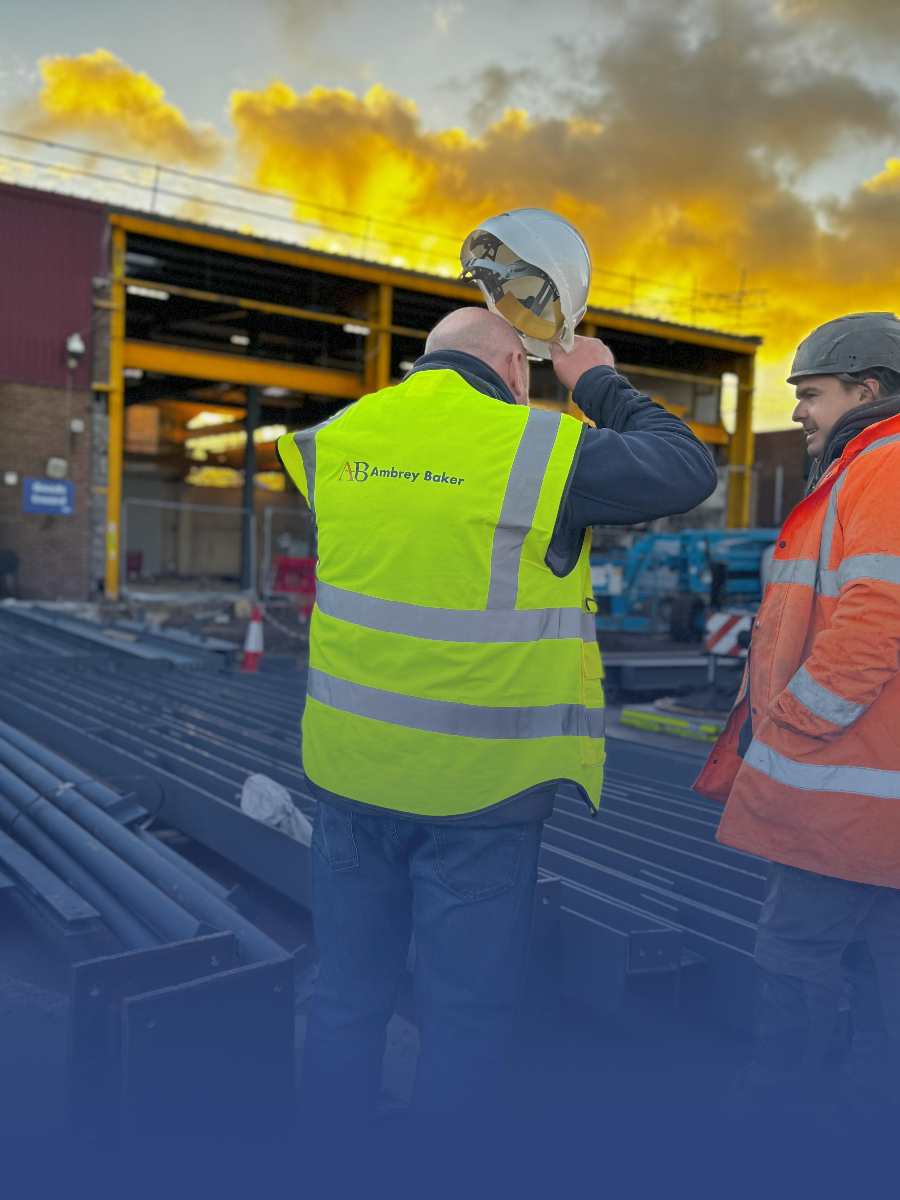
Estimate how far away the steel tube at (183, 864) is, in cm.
420.3
